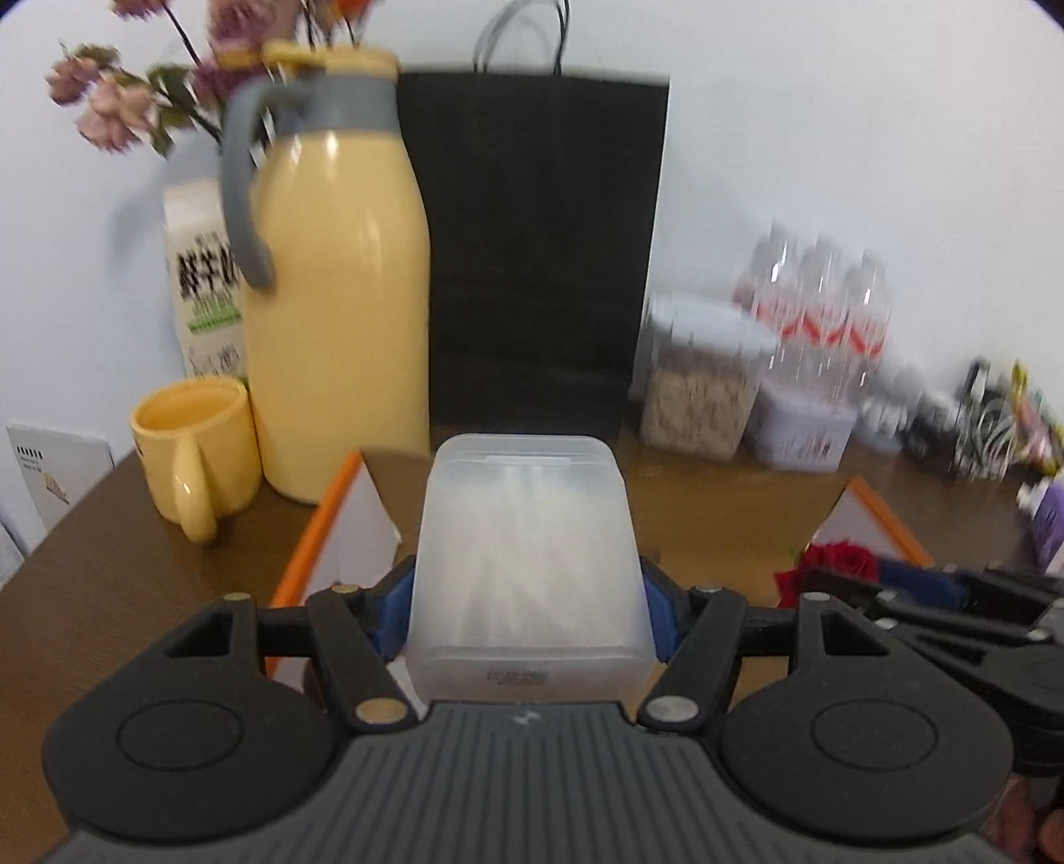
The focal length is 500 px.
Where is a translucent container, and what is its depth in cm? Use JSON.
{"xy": [530, 598], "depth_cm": 11.5}
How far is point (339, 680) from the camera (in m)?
0.066
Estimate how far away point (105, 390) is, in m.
0.585
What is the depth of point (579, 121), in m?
0.333
